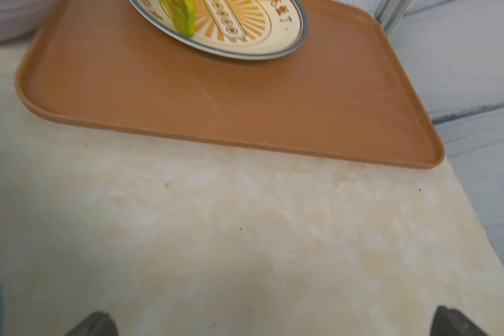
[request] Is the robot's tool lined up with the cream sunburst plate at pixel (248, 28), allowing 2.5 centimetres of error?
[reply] no
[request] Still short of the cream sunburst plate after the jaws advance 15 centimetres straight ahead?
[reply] yes
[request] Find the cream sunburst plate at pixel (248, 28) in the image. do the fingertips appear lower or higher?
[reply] lower
